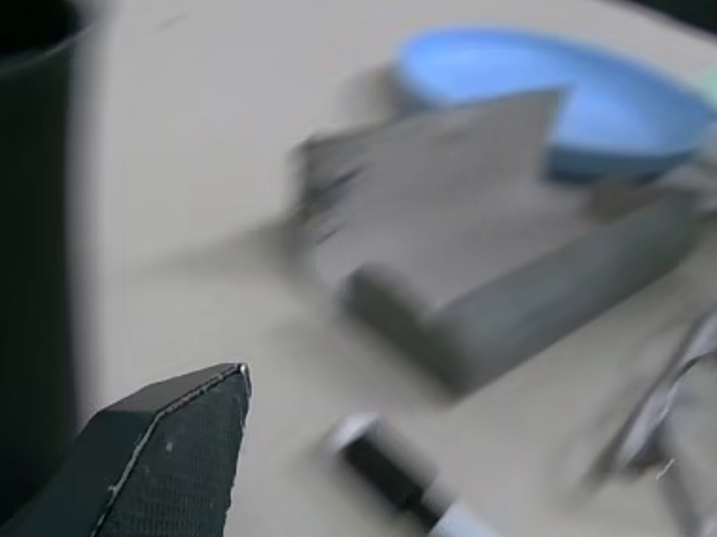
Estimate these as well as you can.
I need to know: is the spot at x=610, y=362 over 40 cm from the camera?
no
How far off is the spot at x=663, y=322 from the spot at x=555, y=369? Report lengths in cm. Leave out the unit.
6.1
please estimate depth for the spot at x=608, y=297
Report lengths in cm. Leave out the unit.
27.5
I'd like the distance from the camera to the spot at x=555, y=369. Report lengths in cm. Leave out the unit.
25.7
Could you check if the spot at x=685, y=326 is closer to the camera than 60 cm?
yes
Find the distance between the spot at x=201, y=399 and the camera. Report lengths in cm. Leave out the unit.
8.7
